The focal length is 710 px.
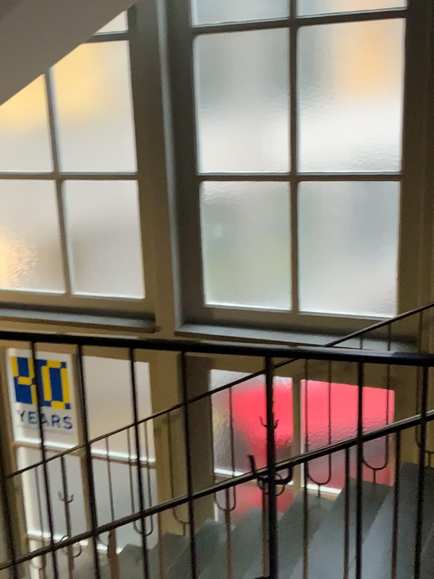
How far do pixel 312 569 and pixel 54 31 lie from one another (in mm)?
2721

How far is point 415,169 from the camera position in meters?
3.95

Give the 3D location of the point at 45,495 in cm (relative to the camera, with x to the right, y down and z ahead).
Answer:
(-53, 64, 220)

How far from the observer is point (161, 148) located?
4.33 metres

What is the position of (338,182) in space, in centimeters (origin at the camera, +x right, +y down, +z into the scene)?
(72, -63, 417)

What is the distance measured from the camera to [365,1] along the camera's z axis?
12.6 ft

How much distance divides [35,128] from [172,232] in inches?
48.0

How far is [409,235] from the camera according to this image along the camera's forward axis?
13.4ft

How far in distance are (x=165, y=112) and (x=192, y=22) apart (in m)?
0.56

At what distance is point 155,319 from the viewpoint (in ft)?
15.3

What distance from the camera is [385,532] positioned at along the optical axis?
3.19 metres

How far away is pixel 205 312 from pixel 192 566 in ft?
9.06

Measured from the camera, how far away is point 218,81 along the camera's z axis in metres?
4.24

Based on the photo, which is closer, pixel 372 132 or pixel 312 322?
pixel 372 132

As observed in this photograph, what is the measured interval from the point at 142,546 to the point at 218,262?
8.42 ft

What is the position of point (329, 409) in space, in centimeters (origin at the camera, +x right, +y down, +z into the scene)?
(68, 73, 438)

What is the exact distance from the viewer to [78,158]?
4.72 meters

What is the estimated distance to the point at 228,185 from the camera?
4.39m

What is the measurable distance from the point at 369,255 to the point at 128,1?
1993 millimetres
